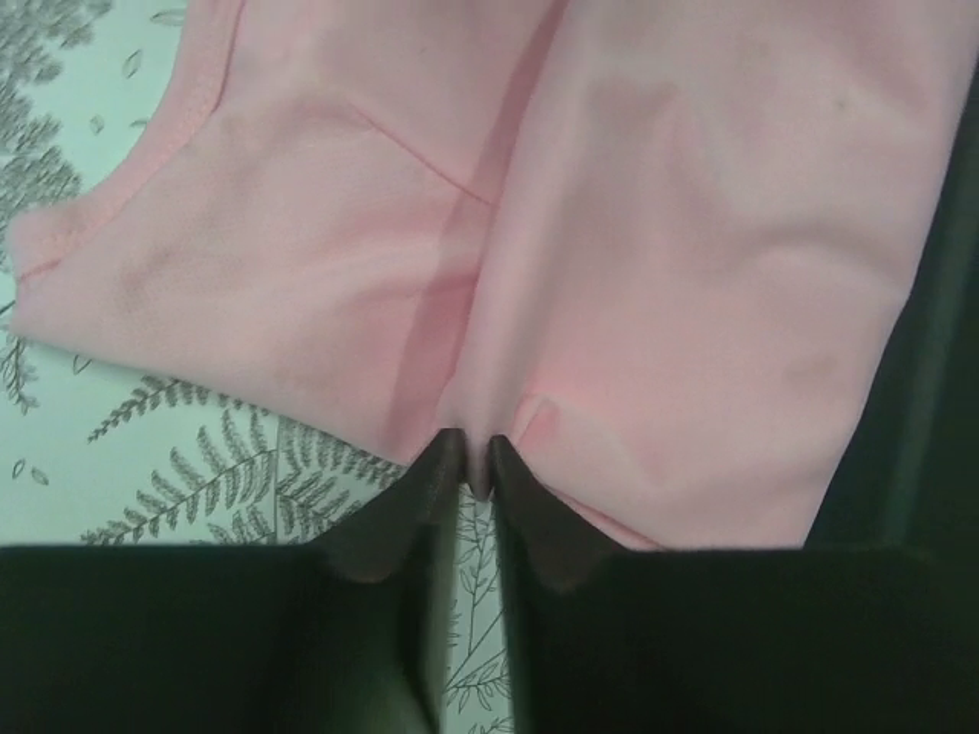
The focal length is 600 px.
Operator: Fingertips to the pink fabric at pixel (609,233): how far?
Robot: 7.6 centimetres
